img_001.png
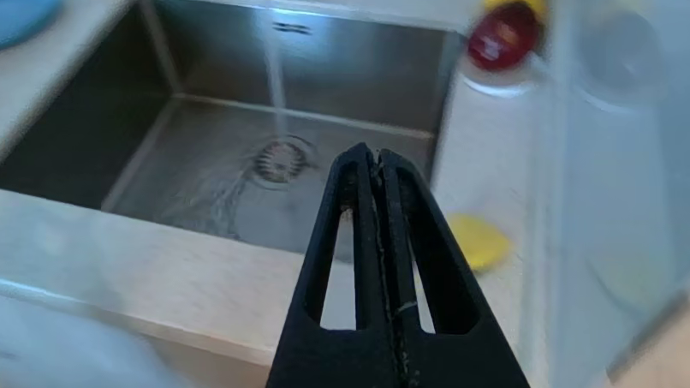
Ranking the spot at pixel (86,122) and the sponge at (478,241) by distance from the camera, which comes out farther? the spot at pixel (86,122)
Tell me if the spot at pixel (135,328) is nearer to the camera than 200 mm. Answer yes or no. no
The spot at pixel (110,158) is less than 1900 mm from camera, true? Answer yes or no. yes
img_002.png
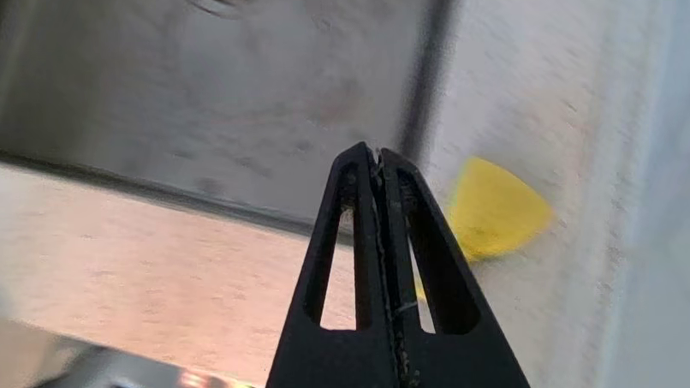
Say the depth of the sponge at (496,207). 349 mm
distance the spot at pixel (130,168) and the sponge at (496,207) 423 mm
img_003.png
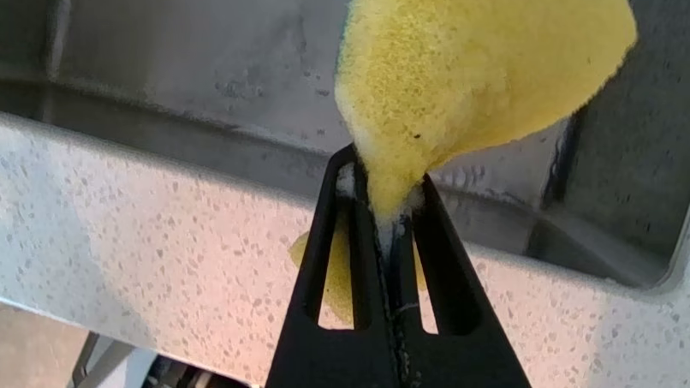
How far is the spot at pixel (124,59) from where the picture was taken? 510 mm
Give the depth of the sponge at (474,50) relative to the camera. 96 mm
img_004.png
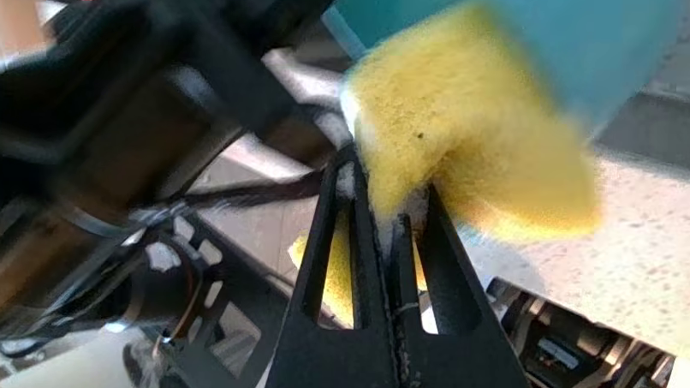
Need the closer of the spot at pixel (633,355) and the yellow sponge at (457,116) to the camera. the yellow sponge at (457,116)
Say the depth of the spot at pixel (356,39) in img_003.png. 102 mm
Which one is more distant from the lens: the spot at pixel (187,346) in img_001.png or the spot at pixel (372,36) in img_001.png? the spot at pixel (372,36) in img_001.png
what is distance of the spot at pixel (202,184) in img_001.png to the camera 887 mm
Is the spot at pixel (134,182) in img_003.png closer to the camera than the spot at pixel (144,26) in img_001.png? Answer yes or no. yes
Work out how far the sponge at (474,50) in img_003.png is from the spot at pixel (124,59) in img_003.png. 485 mm
